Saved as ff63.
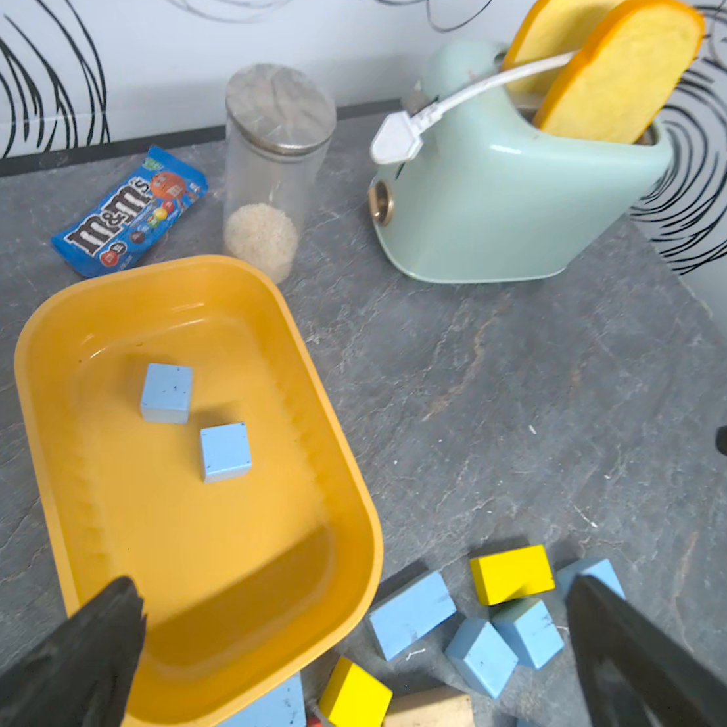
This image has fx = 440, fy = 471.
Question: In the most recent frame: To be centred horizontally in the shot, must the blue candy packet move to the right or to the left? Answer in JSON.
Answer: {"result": "right"}

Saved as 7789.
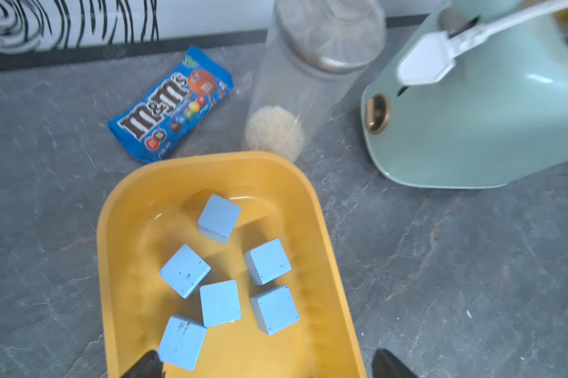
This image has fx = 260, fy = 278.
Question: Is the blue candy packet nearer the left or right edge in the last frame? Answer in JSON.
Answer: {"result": "left"}

